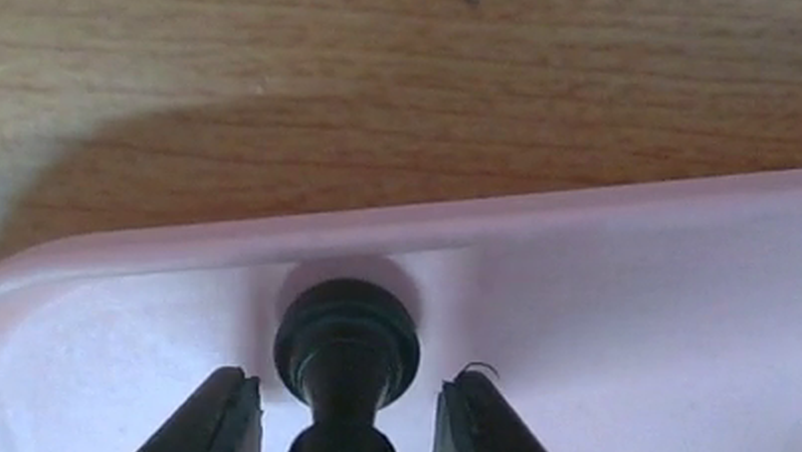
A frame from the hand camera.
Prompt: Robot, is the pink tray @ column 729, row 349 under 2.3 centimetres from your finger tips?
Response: no

